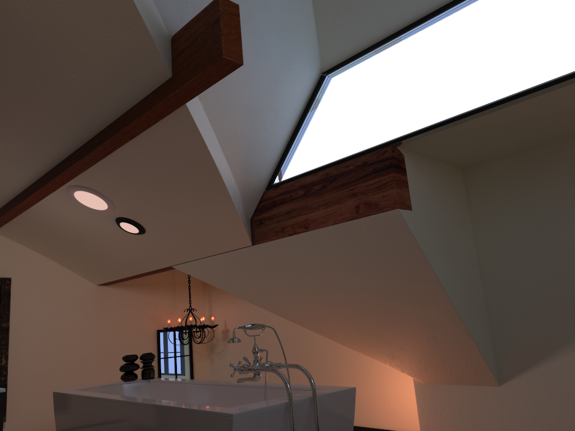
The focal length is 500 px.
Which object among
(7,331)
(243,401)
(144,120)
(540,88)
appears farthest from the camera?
(7,331)

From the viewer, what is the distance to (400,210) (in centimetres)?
261

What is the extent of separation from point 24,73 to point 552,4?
2.50 meters

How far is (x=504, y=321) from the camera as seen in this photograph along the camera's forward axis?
295 cm

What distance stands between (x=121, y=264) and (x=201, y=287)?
1.74 m

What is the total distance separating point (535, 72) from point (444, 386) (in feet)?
6.49

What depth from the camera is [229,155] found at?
2.99 metres

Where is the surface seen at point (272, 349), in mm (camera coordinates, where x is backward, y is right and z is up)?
(-5214, -162, -1195)

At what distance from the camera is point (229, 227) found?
333 cm

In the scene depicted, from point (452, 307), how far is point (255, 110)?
1.60 m

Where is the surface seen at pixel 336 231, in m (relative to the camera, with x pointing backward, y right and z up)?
(-2.94, 0.29, 0.02)

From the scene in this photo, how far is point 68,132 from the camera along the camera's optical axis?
9.33 feet

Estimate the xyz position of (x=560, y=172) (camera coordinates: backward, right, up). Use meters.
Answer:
(-2.79, 1.53, 0.35)

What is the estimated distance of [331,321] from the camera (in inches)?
136

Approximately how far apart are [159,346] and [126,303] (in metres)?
0.62

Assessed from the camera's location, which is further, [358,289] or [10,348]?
[10,348]

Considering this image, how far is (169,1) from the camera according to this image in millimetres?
2185

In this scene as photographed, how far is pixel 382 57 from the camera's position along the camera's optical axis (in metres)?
2.86

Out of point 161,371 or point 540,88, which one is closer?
point 540,88

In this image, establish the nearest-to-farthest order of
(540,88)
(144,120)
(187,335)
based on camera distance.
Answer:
1. (540,88)
2. (144,120)
3. (187,335)

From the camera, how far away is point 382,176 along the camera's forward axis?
8.88 feet

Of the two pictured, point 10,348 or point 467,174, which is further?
point 10,348

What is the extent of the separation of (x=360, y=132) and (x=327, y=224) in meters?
0.57
